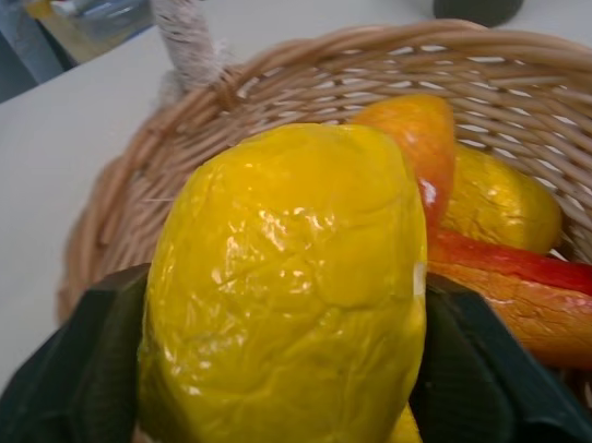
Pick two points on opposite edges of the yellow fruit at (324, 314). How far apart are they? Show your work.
Actual span ≈ 4.9 cm
Opposite edges: (143, 314), (425, 314)
Span in pixels = 425 − 143 = 282 px
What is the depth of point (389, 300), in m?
0.070
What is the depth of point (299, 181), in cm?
7.2
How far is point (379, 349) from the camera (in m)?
0.069
